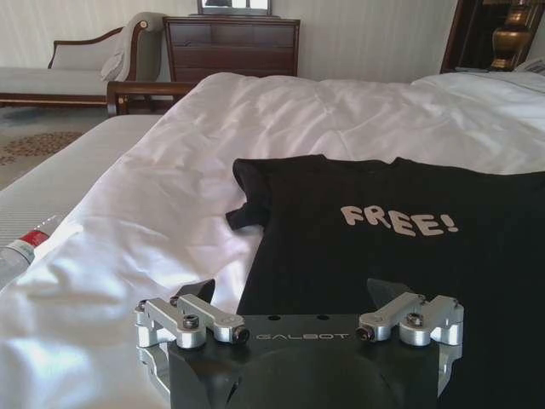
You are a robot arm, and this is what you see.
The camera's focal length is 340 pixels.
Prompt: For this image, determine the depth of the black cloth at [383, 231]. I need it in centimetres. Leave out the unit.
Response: 48

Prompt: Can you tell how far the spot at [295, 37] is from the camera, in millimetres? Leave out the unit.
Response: 2907

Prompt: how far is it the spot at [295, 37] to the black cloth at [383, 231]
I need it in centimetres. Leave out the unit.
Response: 287

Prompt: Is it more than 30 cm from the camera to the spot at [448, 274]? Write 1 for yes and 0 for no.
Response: 1

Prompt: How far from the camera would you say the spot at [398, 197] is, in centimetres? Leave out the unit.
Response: 56

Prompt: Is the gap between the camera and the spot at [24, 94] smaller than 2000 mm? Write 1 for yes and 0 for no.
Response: 0

